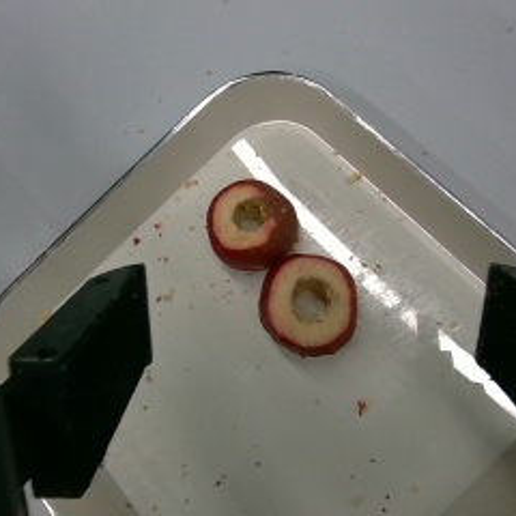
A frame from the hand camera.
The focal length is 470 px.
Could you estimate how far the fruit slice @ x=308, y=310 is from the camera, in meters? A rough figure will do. 0.14 meters
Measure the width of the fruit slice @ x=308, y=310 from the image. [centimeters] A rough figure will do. 3 centimeters
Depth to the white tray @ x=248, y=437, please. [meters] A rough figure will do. 0.15 meters
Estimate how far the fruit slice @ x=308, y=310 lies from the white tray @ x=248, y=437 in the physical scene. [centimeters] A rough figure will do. 5 centimeters
